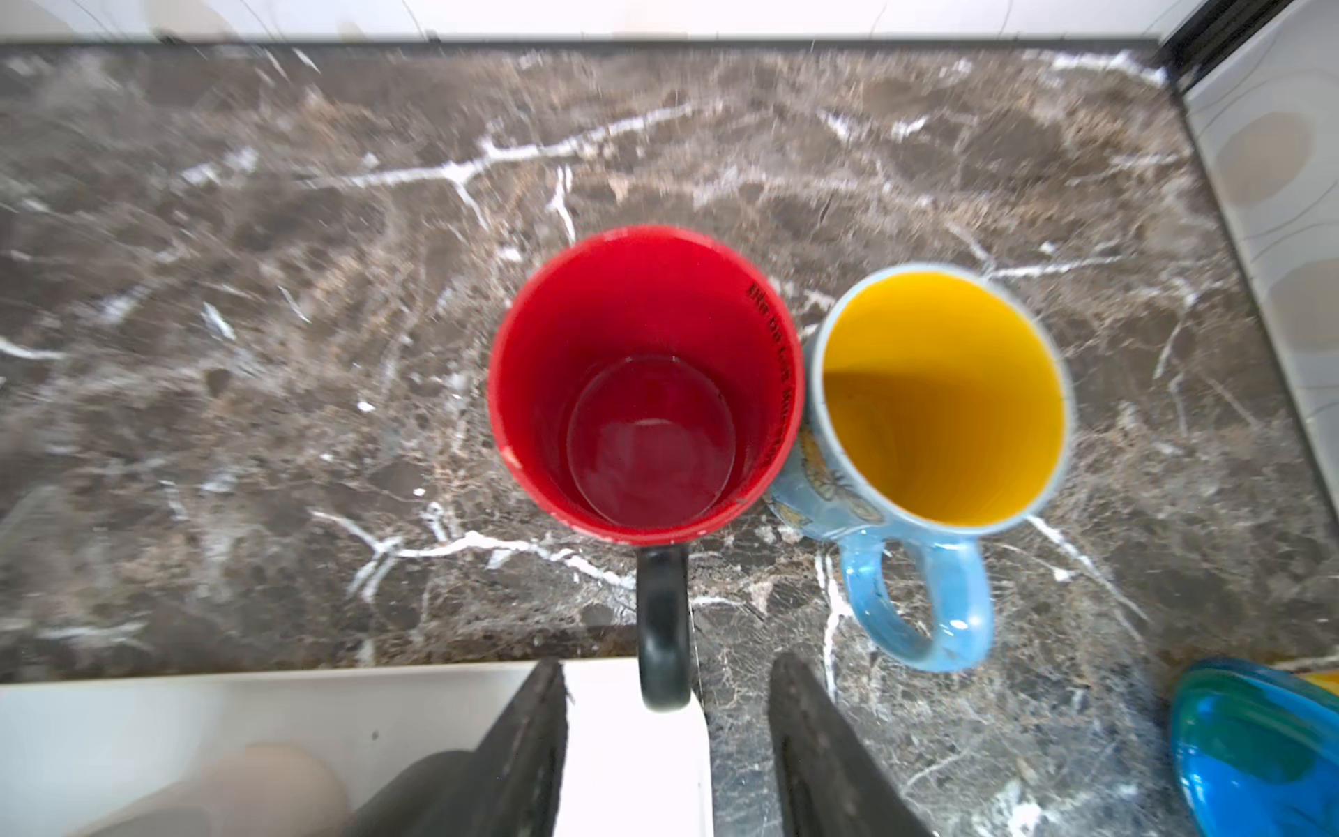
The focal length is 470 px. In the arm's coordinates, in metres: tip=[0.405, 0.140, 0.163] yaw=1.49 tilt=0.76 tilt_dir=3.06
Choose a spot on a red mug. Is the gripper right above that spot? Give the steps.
Red mug: pixel (648, 358)
Going straight down, the gripper lands at: (663, 643)
Gap right in the image: about -0.007 m
Gap up in the image: about 0.124 m
Image right, in the arm's axes = (cos(yaw), sin(yaw)) = (cos(1.49), sin(1.49)) = (0.081, 0.997)
Image up, in the arm's axes = (-sin(yaw), cos(yaw)) = (-0.997, 0.081)
Move = gap right * image right + gap up * image up = -0.007 * (0.081, 0.997) + 0.124 * (-0.997, 0.081) = (-0.124, 0.003) m
New position = tip + move = (0.405, 0.140) + (-0.124, 0.003) = (0.281, 0.143) m
Distance to move = sqrt((-0.124)^2 + 0.003^2) = 0.124 m
Lined up (within 0.02 m)? 0.124 >= 0.02, so no
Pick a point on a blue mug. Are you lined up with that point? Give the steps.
Blue mug: pixel (983, 457)
Going straight down, the gripper lands at: (663, 643)
Gap right in the image: about 0.121 m
Gap up in the image: about 0.056 m
Image right, in the arm's axes = (cos(yaw), sin(yaw)) = (cos(1.49), sin(1.49)) = (0.081, 0.997)
Image up, in the arm's axes = (-sin(yaw), cos(yaw)) = (-0.997, 0.081)
Move = gap right * image right + gap up * image up = 0.121 * (0.081, 0.997) + 0.056 * (-0.997, 0.081) = (-0.046, 0.125) m
New position = tip + move = (0.405, 0.140) + (-0.046, 0.125) = (0.359, 0.265) m
Distance to move = sqrt((-0.046)^2 + 0.125^2) = 0.133 m
Lined up (within 0.02 m)? 0.133 >= 0.02, so no
